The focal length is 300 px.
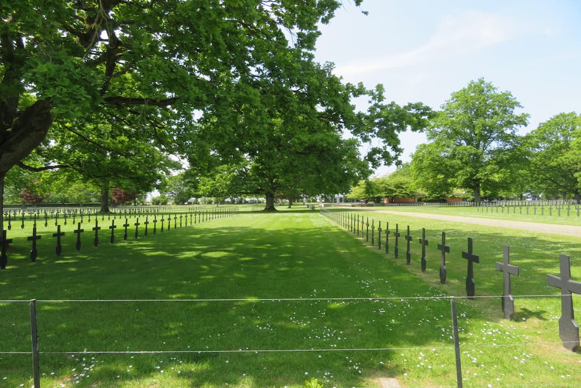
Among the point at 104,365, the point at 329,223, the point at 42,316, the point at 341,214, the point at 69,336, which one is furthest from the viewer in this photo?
the point at 341,214

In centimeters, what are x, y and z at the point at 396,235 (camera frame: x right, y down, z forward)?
(423, 167, 1209)

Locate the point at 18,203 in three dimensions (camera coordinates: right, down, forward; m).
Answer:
(-71.45, 2.60, 79.81)

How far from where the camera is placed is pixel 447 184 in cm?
5972

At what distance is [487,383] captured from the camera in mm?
3598

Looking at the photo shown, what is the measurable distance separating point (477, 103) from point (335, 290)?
63115 millimetres

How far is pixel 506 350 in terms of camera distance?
175 inches

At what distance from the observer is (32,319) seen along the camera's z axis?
3131 mm

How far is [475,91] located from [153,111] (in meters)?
64.8

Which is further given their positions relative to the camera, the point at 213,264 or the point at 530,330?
the point at 213,264

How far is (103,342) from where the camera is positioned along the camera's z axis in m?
4.78

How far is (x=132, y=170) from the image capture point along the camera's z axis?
16.3m

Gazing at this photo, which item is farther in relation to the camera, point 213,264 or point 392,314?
point 213,264

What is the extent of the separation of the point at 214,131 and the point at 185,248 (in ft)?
23.6

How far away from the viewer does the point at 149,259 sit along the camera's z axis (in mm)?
11727

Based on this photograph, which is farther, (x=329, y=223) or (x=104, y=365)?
(x=329, y=223)

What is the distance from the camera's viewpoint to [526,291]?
23.3 feet

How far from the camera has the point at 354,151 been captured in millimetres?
12422

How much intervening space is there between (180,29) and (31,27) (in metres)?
3.65

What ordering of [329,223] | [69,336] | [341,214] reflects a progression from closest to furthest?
[69,336], [329,223], [341,214]

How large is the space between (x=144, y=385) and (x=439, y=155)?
62983mm

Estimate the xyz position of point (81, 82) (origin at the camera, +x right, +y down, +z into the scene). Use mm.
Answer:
(-4748, -2516, 6879)

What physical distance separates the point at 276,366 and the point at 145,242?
48.9 feet
